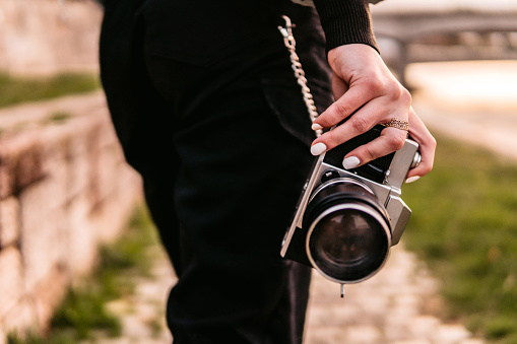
Give me the width of the lens barrel @ column 346, row 230, please.
Maybe 2.6 inches.
Give an estimate of the distance between the lens ring @ column 368, row 214 and the lens barrel @ column 346, row 230.
Straight line: 0.9 inches.
Am I right that the lens ring @ column 368, row 214 is wider than 1 inch? Reply YES or NO.
YES
camera to the lens ring @ column 368, row 214 distance pls
The camera is 24.0 inches from the lens ring @ column 368, row 214.
